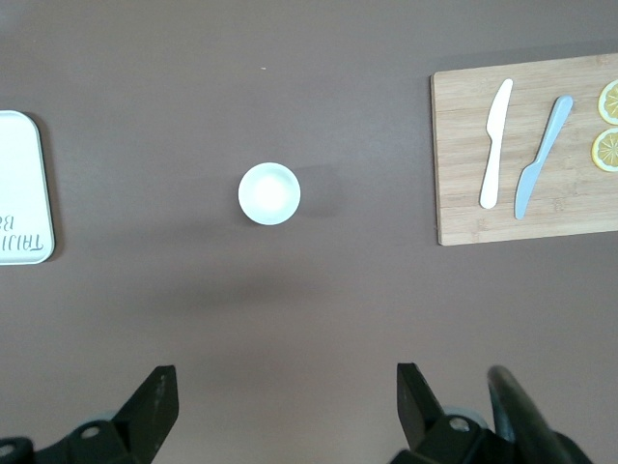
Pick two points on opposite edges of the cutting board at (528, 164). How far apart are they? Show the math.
Physical size: about 23.6 cm
Opposite edges: (522, 64), (534, 237)
Size in pixels = sqrt((534 - 522)^2 + (237 - 64)^2) = 173 px
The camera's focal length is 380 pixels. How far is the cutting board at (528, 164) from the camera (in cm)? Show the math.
Depth = focal length * physical size / size in pixels = 380 * 23.6 / 173 = 51.8 cm
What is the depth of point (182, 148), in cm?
53.1
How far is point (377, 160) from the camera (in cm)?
52.8
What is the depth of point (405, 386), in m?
0.133
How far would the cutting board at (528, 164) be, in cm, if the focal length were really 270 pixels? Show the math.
Depth = focal length * physical size / size in pixels = 270 * 23.6 / 173 = 36.8 cm
